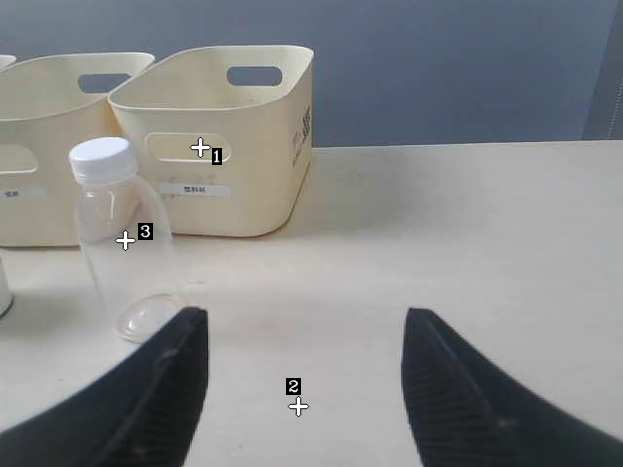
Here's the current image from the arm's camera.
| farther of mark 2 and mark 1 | mark 1 |
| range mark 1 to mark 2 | 25.9 cm |
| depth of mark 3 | 33.1 cm |
